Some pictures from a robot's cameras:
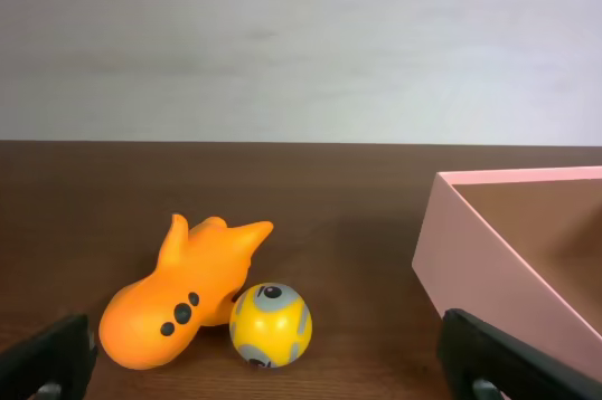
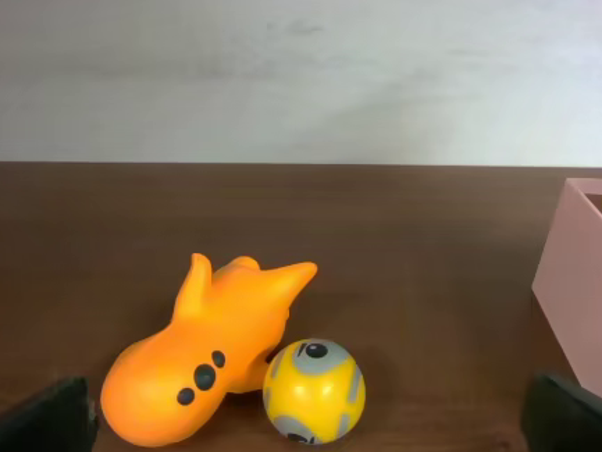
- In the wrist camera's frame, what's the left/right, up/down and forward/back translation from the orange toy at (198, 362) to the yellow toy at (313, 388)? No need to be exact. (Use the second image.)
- Right by 6 cm, then down by 1 cm, then back by 0 cm.
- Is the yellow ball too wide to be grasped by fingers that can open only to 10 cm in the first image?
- Nope.
